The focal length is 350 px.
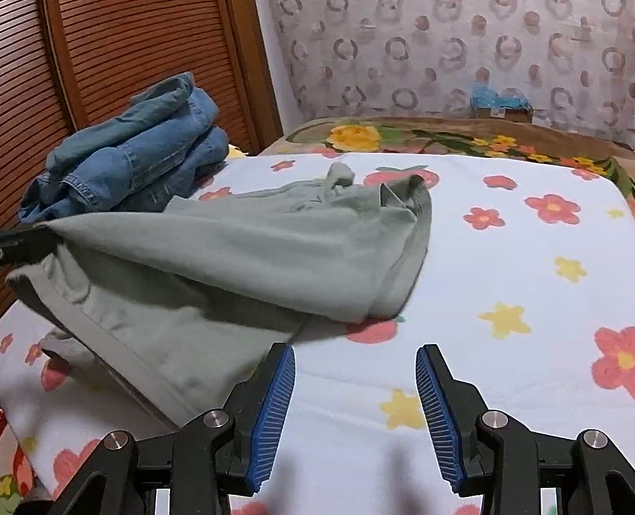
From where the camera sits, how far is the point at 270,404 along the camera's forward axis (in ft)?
0.296

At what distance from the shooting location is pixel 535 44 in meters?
1.409

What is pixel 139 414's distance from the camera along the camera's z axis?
0.600 feet

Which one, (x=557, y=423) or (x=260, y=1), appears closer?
(x=557, y=423)

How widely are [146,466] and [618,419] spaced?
19.5cm

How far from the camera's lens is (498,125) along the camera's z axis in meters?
1.241

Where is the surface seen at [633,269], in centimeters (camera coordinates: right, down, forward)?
(22.8, 0.7, 18.2)

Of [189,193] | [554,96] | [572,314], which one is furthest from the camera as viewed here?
[554,96]

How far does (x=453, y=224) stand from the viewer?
0.272 meters

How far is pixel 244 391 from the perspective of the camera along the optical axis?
94mm

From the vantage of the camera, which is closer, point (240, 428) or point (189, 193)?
point (240, 428)

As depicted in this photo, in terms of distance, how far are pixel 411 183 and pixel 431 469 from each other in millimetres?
227

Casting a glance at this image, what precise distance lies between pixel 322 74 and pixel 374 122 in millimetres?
992

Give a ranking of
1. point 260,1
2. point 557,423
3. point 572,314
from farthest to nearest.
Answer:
point 260,1, point 572,314, point 557,423

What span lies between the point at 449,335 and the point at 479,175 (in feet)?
0.694

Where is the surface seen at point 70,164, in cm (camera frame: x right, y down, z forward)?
(-28.0, -10.4, 31.8)

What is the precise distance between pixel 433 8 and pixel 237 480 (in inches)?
86.18

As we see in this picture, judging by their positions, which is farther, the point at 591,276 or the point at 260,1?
the point at 260,1

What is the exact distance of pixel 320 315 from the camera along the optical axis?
0.208 metres

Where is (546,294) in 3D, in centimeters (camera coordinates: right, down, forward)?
(14.4, 2.3, 19.1)

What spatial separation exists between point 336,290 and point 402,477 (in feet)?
0.370

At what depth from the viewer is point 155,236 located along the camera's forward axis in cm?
20.0

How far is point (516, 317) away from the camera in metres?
0.184
